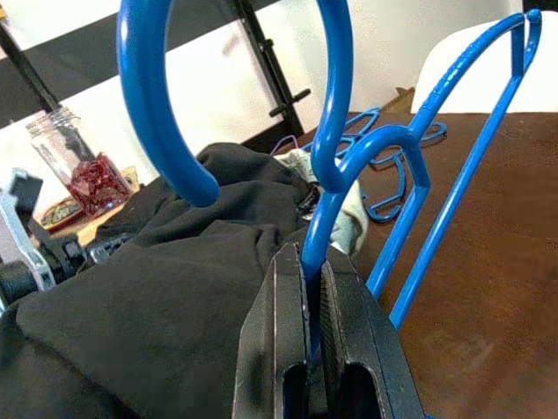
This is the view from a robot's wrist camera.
Tell me which of pixel (406,374) and the blue rod near (325,227) sits nearer to the lens.
Answer:
Pixel (406,374)
Tell me which of pixel (341,383) and pixel (85,290) sits nearer to the lens.
Answer:
Pixel (341,383)
Tell me which of pixel (275,231) and pixel (300,385) sits nearer to the lens.
Answer:
Pixel (300,385)
Tell me which of pixel (481,38) and pixel (176,137) sits nearer to the lens.
Answer:
Pixel (176,137)
Distance, the blue rod near (325,227) to pixel (341,383)? [millimetres]
Answer:
38 millimetres
So how far is pixel (85,290) from pixel (300,385)? [millimetres]
Answer:
153 millimetres
